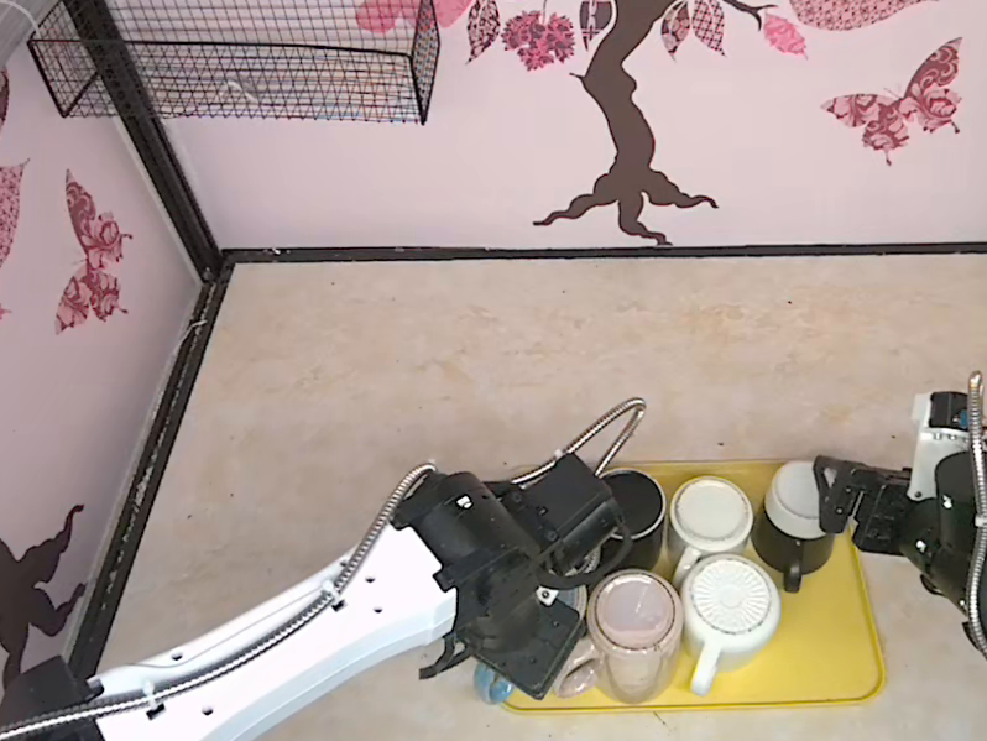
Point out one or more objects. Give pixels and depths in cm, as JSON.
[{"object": "black wire basket", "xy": [149, 20], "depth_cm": 96.6}]
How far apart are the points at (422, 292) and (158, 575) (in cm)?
46.2
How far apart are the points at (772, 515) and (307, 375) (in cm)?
58.7
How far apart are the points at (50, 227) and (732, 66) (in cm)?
75.9
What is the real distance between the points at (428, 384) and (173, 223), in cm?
41.3
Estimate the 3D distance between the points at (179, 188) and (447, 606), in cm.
85.9
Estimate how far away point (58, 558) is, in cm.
93.5
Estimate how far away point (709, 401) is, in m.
1.086
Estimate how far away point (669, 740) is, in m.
0.839
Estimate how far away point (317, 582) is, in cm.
48.7
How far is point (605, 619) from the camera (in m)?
0.784
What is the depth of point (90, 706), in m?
0.415
